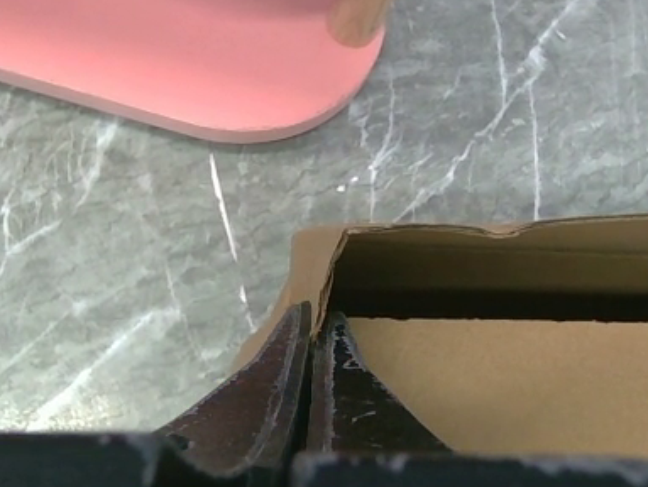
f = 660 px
- the point at column 498, row 367/the point at column 202, row 58 closer to camera: the point at column 498, row 367
- nearer of the point at column 362, row 408 and the point at column 153, row 129: the point at column 362, row 408
- the point at column 367, row 428 z distance from camera: 8 cm
- the point at column 373, row 420 depth value: 8 cm
- the point at column 403, row 164 z-depth: 40 cm
- the point at column 498, row 367 distance from the point at column 403, row 164: 25 cm
